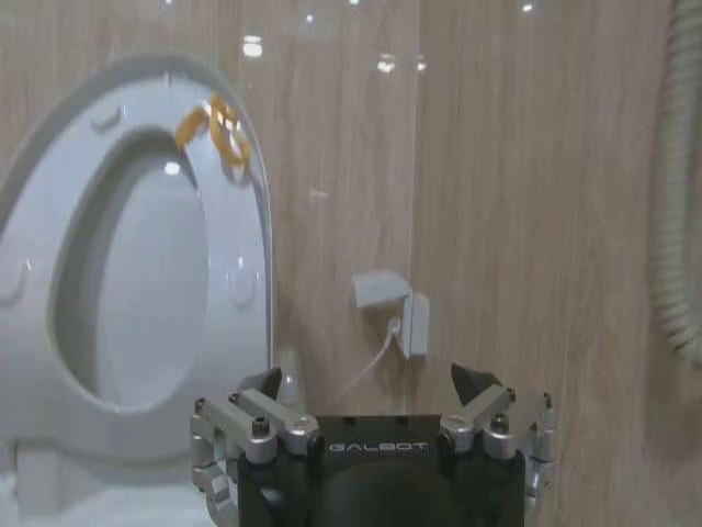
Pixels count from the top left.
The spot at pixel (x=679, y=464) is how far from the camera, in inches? 9.2 in.
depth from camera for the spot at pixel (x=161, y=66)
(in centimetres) 55.8 cm.
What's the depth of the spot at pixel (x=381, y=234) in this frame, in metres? 0.877 m.
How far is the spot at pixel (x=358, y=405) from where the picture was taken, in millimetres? 865 mm.
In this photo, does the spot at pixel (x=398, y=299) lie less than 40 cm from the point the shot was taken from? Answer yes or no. No.
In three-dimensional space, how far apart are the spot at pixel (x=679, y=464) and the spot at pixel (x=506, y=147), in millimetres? 310 mm.
